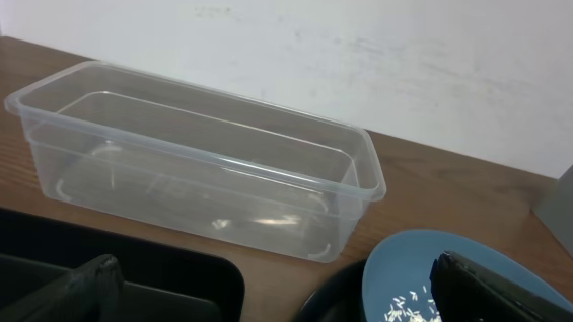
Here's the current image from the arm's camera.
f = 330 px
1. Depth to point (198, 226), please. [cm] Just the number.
30.5
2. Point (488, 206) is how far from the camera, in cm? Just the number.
49.8
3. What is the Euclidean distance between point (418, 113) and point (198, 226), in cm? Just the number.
46.4
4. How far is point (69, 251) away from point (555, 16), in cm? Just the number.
70.3
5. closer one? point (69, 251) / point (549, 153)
point (69, 251)
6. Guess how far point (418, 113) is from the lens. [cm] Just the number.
60.4
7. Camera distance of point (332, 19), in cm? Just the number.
53.7
